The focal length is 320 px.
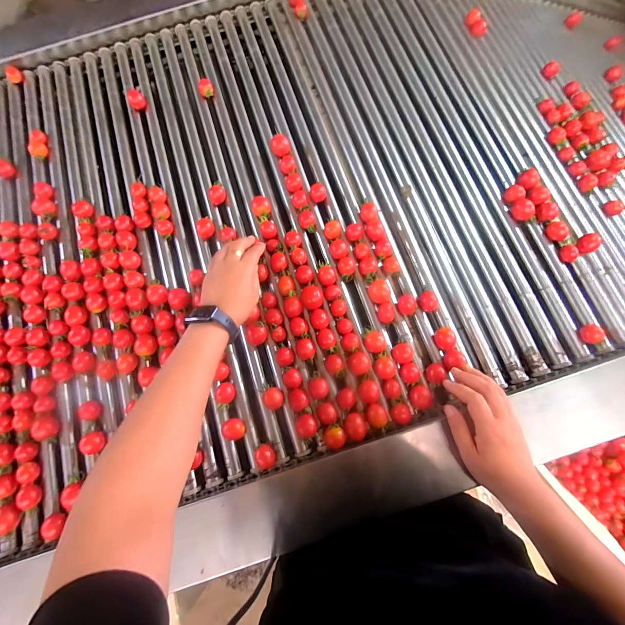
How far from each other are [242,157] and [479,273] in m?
0.437

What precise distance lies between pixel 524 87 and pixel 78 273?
86.0cm

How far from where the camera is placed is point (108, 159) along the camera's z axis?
57.3 cm

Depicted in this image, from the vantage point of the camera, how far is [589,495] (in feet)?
2.342

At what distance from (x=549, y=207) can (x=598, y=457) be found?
0.638m

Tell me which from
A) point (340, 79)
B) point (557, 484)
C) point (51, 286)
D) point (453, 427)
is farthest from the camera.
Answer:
point (557, 484)

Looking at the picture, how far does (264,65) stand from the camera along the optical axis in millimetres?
598

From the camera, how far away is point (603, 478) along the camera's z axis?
0.720m

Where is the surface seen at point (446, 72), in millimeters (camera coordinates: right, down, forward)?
(242, -431, 577)

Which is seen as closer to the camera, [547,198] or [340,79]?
[547,198]

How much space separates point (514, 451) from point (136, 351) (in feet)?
1.616

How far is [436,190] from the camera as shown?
0.521 m

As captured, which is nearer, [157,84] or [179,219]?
[179,219]

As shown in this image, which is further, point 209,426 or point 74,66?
point 74,66

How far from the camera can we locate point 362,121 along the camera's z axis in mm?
562

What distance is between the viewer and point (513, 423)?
36.0 centimetres

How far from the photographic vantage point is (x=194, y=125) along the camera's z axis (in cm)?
57.6

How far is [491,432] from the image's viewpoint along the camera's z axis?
1.137 feet

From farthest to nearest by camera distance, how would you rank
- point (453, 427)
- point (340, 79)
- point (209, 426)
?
point (340, 79) → point (209, 426) → point (453, 427)

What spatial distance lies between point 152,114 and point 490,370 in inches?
28.10

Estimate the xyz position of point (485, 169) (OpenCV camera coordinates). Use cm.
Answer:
(28.2, -23.3, 52.3)

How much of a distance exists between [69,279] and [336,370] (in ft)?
1.422

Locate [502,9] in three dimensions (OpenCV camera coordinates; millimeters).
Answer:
(421, -672, 712)
